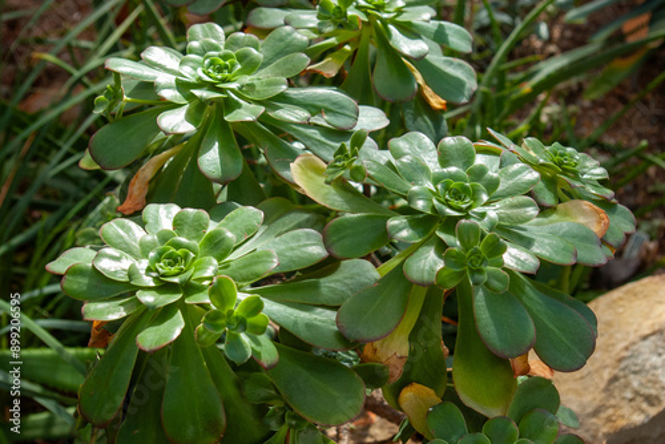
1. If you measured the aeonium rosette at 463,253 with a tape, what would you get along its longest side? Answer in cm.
21.1
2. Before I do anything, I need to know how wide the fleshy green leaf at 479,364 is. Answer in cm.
3.3
